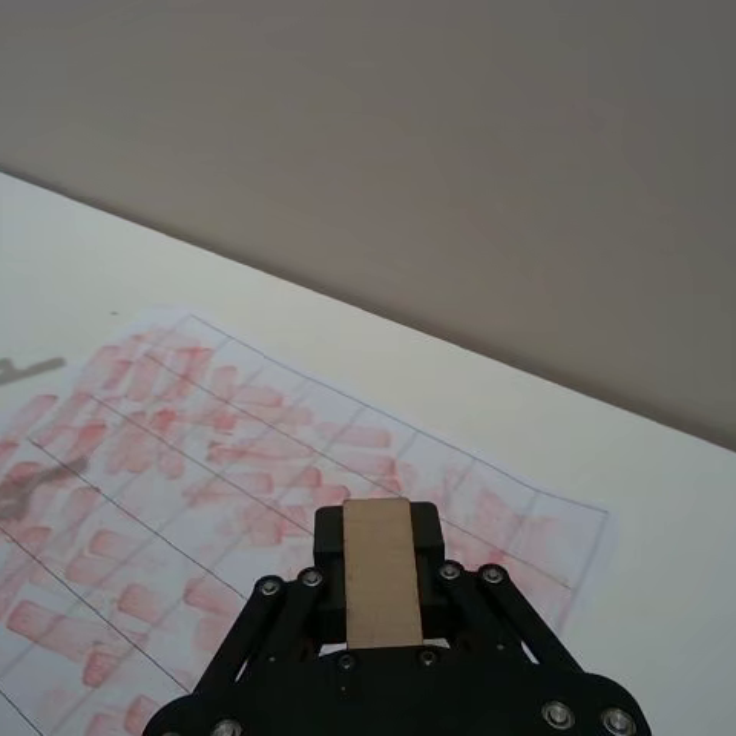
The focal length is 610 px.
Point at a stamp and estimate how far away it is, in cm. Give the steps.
Position in the image: (376, 591)
Edges: (345, 574), (415, 571)
Apparent size = sqrt((415 - 345)**2 + (574 - 571)**2) = 70 px
Physical size ~ 1.7 cm
Depth = focal length * physical size / apparent size = 610 * 1.7 / 70 = 14.8 cm
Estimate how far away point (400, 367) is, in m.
0.338
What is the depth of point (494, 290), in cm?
32.0
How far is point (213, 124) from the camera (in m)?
0.361
